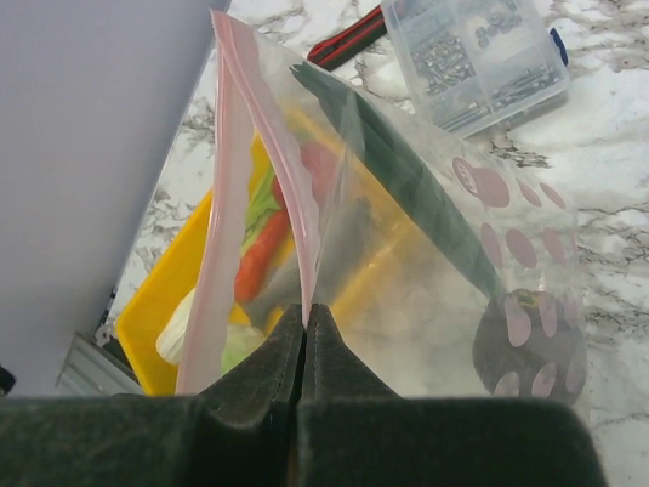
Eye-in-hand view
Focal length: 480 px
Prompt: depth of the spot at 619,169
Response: 0.402m

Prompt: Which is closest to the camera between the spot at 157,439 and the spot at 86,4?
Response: the spot at 157,439

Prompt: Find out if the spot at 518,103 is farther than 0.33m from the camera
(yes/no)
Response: yes

